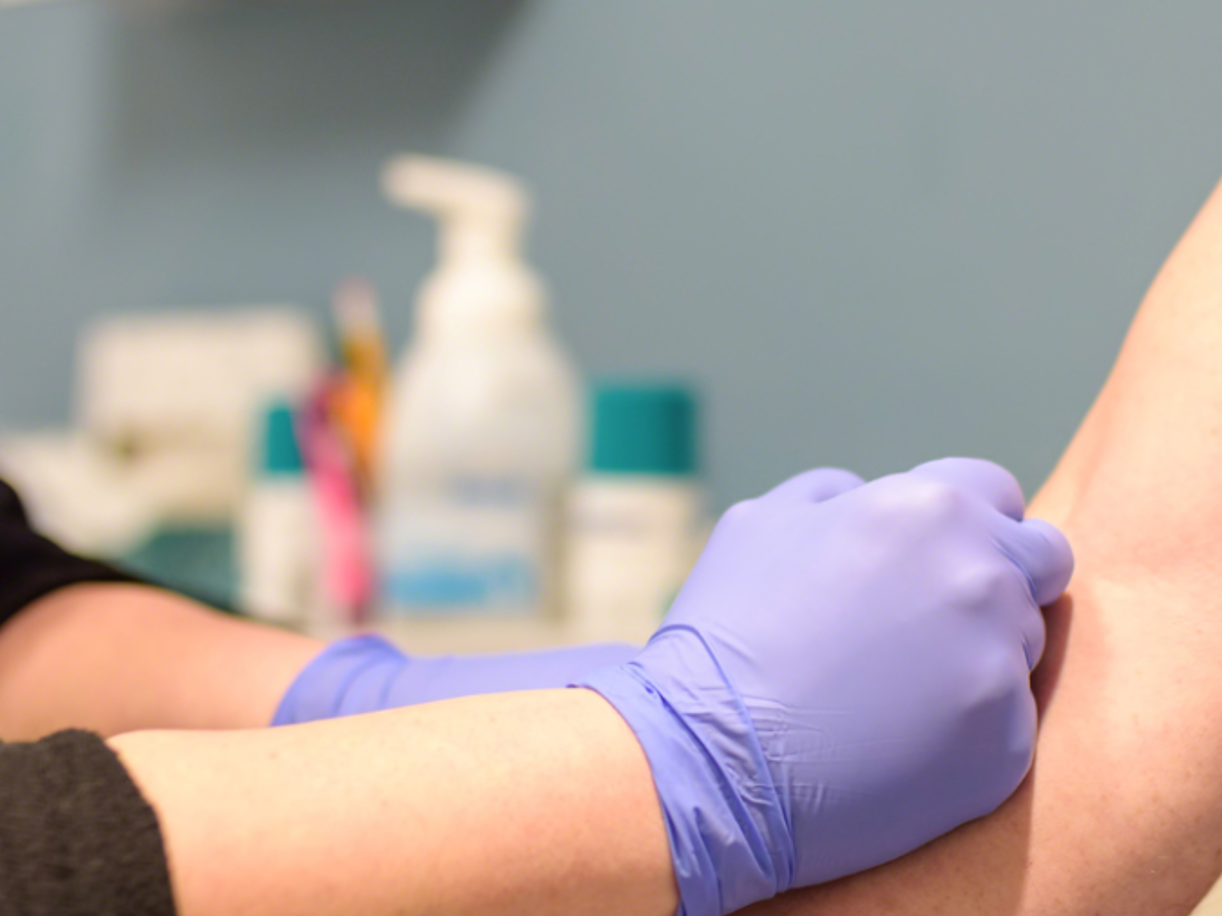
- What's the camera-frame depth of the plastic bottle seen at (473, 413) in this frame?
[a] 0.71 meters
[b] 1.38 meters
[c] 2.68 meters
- b
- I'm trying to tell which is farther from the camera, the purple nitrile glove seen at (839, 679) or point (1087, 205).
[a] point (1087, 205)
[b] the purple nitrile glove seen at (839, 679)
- a
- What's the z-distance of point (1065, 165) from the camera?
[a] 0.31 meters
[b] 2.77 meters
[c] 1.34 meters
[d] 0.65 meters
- c
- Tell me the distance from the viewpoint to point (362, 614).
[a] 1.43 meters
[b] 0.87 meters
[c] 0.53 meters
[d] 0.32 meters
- a
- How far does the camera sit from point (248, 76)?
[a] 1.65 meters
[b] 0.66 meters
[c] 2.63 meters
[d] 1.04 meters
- a
